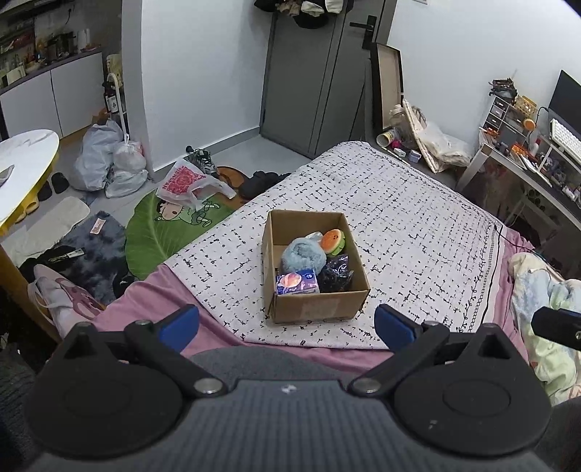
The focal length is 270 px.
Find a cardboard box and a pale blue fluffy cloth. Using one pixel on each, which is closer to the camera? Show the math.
Cardboard box: at (285, 225), depth ≈ 55.5 cm
Pale blue fluffy cloth: at (303, 253), depth ≈ 50.1 cm
Comparison: 50.1 < 55.5
Answer: pale blue fluffy cloth
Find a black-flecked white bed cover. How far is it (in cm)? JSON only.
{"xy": [430, 249], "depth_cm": 62.2}
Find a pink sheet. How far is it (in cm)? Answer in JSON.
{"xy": [156, 297], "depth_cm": 45.1}
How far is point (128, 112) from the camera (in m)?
1.19
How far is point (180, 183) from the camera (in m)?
1.27
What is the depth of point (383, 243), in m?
0.63
